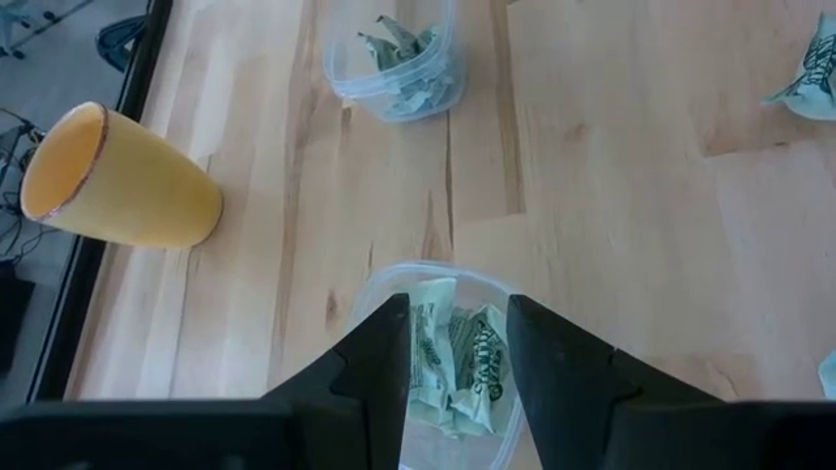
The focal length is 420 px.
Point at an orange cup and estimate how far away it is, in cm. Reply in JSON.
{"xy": [118, 189], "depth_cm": 26.8}
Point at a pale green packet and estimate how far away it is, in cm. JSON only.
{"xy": [807, 98], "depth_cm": 18.3}
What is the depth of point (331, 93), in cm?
33.6
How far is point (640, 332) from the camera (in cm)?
19.2
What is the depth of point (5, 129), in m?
2.745
